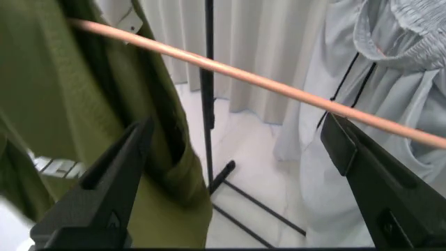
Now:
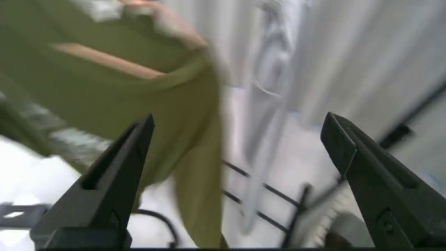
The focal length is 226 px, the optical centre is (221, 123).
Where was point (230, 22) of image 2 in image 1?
[273, 61]
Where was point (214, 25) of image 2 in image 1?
[255, 63]
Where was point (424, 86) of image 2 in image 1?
out of view
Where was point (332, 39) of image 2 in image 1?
hidden
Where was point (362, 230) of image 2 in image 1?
out of view
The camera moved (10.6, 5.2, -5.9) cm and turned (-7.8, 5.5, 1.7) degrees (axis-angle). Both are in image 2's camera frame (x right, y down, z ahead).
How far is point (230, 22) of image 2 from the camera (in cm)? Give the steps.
Match in image 1: (273, 61)
Lens distortion: small
Corrected for the turn = (273, 61) rotated by (7.8, -5.5, -1.7) degrees = (250, 27)
Shift in x = 250 − 230 = 20 px
Pixels from centre = 250 − 221 = 29 px
Depth = (focal length × move right − pixels from centre × move ahead) ÷ shift = (226 × 10.6 − 29 × (-5.9)) ÷ 20 = (2395.6 − (-171.1)) ÷ 20 = 2566.7 ÷ 20 = 128.3 cm
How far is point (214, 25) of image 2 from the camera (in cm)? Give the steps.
Match in image 1: (255, 63)
Lens distortion: small
Corrected for the turn = (255, 63) rotated by (7.8, -5.5, -1.7) degrees = (232, 29)
Shift in x = 232 − 214 = 18 px
Pixels from centre = 232 − 221 = 11 px
Depth = (focal length × move right − pixels from centre × move ahead) ÷ shift = (226 × 10.6 − 11 × (-5.9)) ÷ 18 = (2395.6 − (-64.9)) ÷ 18 = 2460.5 ÷ 18 = 136.7 cm
